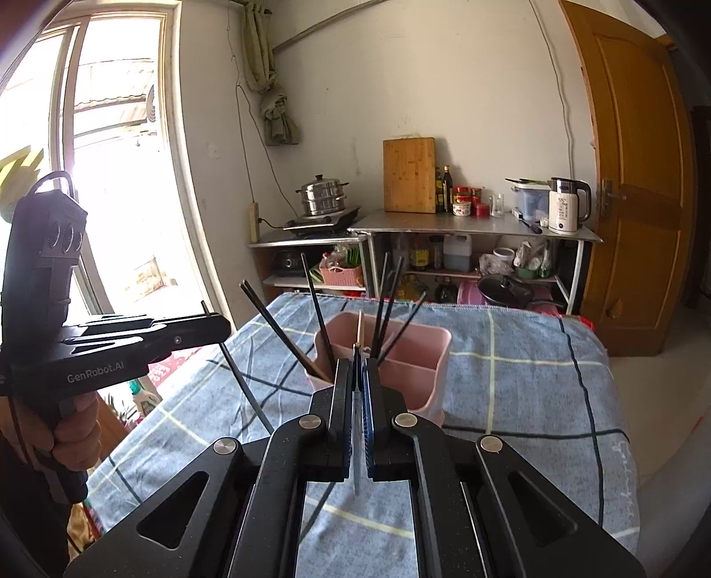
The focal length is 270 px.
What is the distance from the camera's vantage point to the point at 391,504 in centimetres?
23.4

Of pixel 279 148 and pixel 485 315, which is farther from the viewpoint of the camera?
pixel 279 148

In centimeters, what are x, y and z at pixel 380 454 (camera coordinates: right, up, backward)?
(0.7, -4.4, -6.8)

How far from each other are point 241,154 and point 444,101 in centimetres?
119.9

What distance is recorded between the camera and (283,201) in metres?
1.72

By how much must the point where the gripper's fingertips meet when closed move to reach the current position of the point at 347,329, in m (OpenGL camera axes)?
(-0.009, -0.002, -0.218)

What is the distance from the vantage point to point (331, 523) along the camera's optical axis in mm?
221

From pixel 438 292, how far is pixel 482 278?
14.27 inches

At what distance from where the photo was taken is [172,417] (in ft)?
1.22

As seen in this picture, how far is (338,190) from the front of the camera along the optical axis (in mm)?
1416

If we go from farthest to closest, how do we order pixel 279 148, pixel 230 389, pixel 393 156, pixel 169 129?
pixel 279 148
pixel 393 156
pixel 169 129
pixel 230 389

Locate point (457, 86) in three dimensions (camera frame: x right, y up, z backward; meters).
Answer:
(0.577, 1.174, -1.096)

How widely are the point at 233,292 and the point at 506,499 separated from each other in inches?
63.03

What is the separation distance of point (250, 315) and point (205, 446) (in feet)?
4.45

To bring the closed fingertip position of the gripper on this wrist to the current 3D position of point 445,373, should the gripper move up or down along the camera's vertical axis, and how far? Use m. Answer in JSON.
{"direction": "down", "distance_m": 0.044}

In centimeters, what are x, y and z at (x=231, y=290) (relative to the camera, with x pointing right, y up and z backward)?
(-69.9, 4.7, -145.5)

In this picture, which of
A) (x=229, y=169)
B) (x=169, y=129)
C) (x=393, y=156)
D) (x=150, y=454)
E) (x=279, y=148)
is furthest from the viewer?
(x=279, y=148)

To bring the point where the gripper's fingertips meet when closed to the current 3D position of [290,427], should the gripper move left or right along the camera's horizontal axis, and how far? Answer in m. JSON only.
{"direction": "left", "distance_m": 0.020}

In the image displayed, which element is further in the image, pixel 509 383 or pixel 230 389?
pixel 230 389

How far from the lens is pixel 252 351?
53.0 cm

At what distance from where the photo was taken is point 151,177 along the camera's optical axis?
242.9 centimetres

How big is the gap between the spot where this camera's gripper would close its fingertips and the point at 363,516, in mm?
220

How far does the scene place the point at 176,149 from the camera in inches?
40.68

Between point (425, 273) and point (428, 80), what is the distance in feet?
3.80

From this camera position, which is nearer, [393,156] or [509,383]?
[509,383]

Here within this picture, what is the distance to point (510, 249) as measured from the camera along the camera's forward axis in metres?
1.36

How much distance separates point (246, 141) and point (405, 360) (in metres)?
1.60
